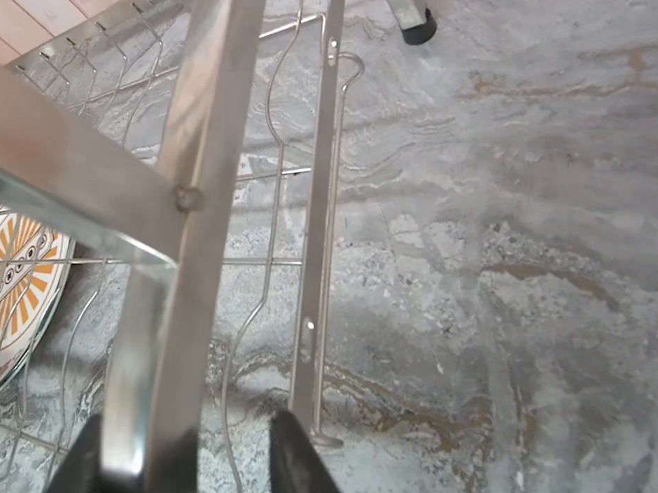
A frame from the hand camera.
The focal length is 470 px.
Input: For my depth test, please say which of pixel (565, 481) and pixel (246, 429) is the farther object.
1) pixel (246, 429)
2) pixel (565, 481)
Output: 1
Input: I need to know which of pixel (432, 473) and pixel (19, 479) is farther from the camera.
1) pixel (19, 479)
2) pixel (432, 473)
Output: 1
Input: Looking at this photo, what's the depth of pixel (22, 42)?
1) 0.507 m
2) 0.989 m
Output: 1
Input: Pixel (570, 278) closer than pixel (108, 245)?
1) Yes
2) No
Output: 2
